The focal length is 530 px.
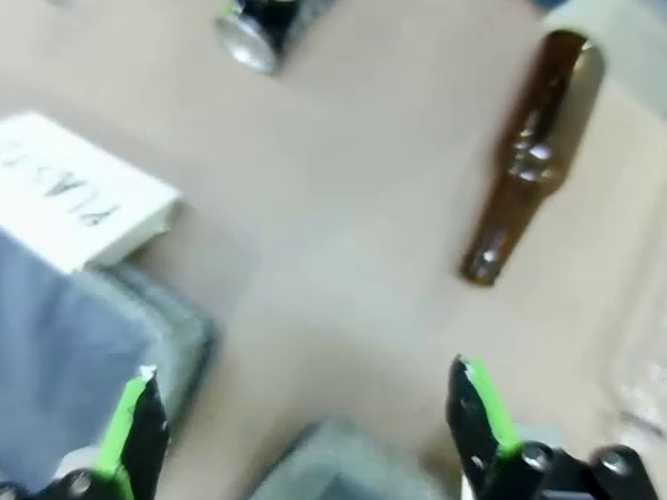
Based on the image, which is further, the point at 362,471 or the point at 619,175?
the point at 619,175

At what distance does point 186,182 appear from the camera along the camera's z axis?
0.345 m

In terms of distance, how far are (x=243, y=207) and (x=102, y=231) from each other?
0.108 meters

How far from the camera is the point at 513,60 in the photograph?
37.4 cm

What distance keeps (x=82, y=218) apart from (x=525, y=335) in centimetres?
28.9

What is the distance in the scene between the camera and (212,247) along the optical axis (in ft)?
1.120

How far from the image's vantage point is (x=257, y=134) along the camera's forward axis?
352mm

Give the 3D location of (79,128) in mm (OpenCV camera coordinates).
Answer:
(-180, -88, 344)

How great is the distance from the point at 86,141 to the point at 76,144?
1.65 inches

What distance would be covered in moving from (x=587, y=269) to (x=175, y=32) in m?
0.346

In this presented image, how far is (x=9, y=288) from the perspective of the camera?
0.323m

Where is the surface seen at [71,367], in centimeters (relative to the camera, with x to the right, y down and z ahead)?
(-17.3, 7.8, 32.0)

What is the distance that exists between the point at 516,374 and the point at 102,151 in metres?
0.311

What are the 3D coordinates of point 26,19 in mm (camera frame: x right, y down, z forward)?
(-243, -189, 351)

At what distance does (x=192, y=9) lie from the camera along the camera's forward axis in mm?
360

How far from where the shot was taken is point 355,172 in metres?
0.354

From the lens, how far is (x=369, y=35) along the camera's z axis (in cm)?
36.7

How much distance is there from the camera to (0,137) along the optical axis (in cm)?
27.6

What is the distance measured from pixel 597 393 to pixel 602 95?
0.747 feet
